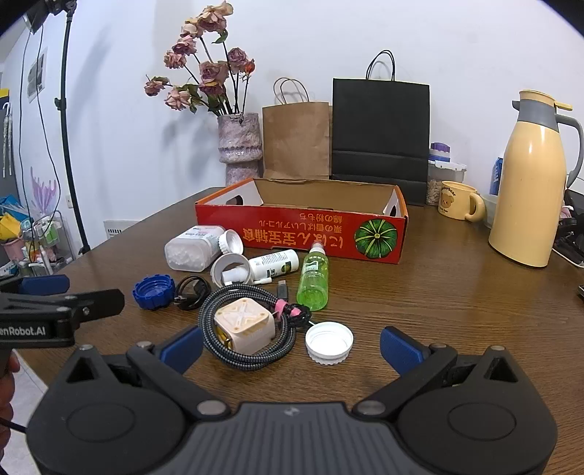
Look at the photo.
1. Next: the spot at (x=176, y=350) or the spot at (x=452, y=75), which is closer to the camera?
Should be the spot at (x=176, y=350).
2. Give the depth of the spot at (x=260, y=293) relative to the camera.
I'd estimate 26.9 centimetres.
3. What is the distance between the camera and the spot at (x=279, y=310)?
Roughly 25.5 centimetres from the viewpoint.
4. Estimate the camera's range to the spot at (x=78, y=356).
Roughly 6.5 centimetres from the viewpoint.
5. For this image, determine the depth of the spot at (x=158, y=242).
47.1 centimetres from the camera.
6. What is the Euclidean distance between the spot at (x=78, y=356) and the spot at (x=176, y=350)?
About 4.1 centimetres.
7. Give me the depth of the spot at (x=367, y=327).
Roughly 25.8 centimetres from the viewpoint.
8. Q: distance between the spot at (x=279, y=310) and the spot at (x=367, y=327)?
About 9.0 centimetres apart.
